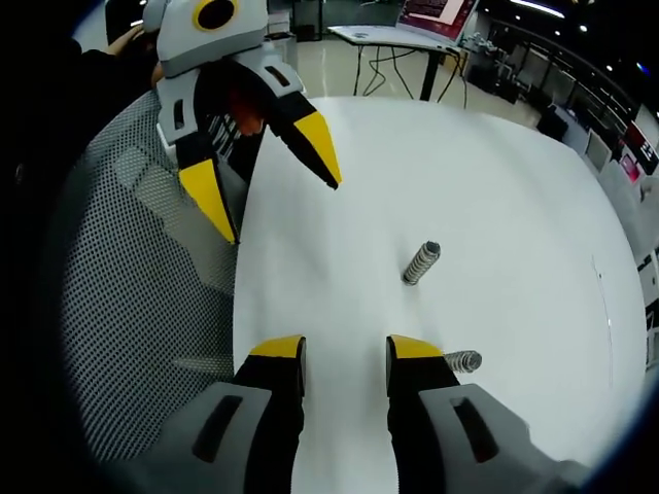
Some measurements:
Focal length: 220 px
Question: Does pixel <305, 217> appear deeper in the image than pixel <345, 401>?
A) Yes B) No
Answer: A

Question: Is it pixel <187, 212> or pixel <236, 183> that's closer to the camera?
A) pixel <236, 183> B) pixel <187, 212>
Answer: B

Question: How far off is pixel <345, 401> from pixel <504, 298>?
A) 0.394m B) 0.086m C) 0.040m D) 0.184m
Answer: D

